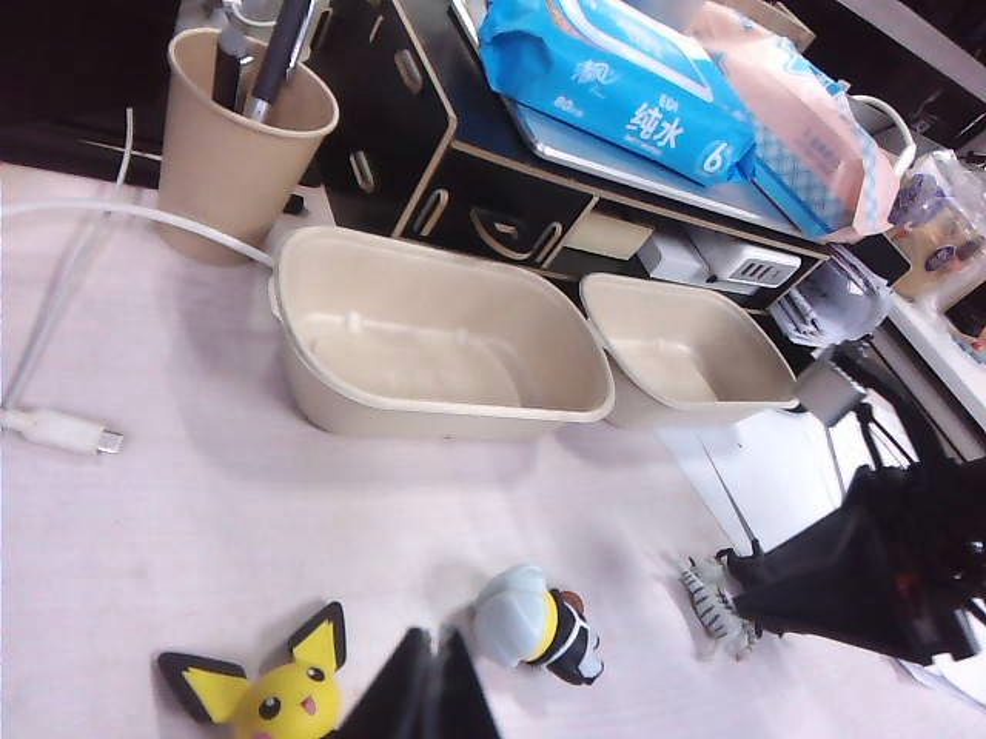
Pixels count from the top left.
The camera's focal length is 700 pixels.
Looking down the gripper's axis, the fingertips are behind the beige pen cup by 25.4 cm.
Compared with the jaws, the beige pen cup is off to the left.
